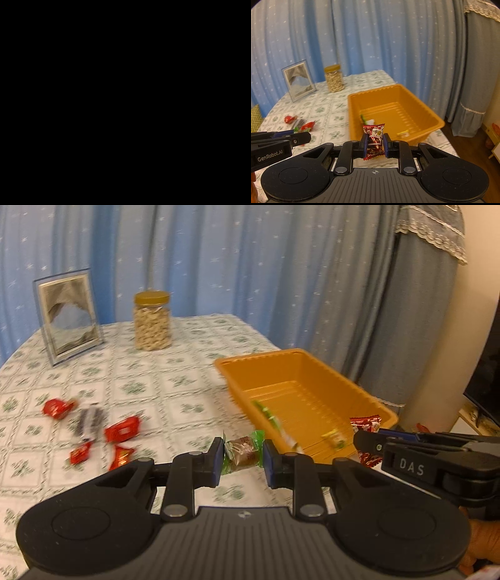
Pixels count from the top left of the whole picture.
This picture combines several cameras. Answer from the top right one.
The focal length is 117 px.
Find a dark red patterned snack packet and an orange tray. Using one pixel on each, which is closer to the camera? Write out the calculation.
Dark red patterned snack packet: pixel (374, 141), depth ≈ 13.3 cm
Orange tray: pixel (350, 112), depth ≈ 32.4 cm
Depths: 13.3 < 32.4
Closer to the camera: dark red patterned snack packet
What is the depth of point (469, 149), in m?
0.925
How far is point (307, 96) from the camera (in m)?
0.620
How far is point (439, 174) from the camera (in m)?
0.048
